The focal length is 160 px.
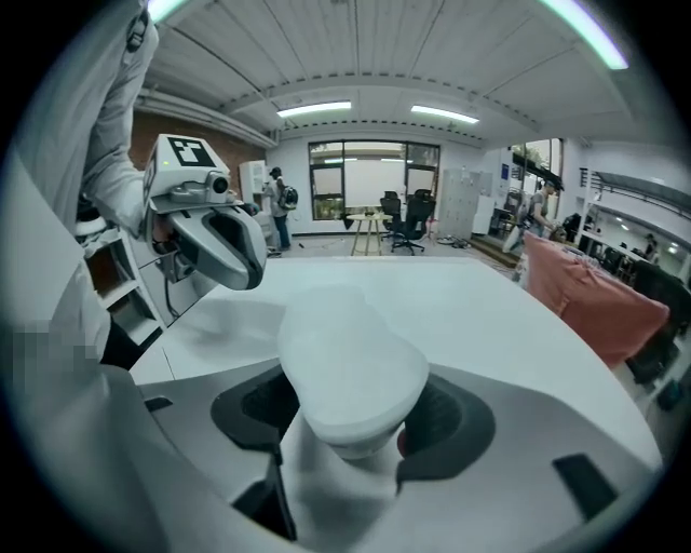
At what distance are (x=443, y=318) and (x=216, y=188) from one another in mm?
313

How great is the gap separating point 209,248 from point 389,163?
533.4 cm

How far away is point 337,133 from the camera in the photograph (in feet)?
12.144

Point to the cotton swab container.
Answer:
(348, 362)

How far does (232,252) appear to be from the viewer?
0.116 meters

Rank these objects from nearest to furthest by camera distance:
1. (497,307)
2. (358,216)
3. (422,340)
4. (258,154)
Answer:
1. (422,340)
2. (497,307)
3. (358,216)
4. (258,154)

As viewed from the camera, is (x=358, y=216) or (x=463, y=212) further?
(x=463, y=212)

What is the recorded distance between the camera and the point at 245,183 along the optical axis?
9.822 ft

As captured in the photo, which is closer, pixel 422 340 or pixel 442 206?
pixel 422 340

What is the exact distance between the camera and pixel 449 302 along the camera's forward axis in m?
0.229

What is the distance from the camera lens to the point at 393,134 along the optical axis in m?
3.594

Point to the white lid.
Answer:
[351, 329]

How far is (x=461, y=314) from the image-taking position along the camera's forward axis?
0.203m

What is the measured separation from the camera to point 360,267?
13.66 inches

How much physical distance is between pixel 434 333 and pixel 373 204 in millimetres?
5098

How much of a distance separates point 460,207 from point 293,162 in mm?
4915

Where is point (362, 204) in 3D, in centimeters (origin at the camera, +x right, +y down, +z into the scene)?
(38.5, -227.8, 470.7)

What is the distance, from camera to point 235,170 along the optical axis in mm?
2827

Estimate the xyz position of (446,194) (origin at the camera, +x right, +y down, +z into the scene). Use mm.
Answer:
(2544, -2230, 3665)
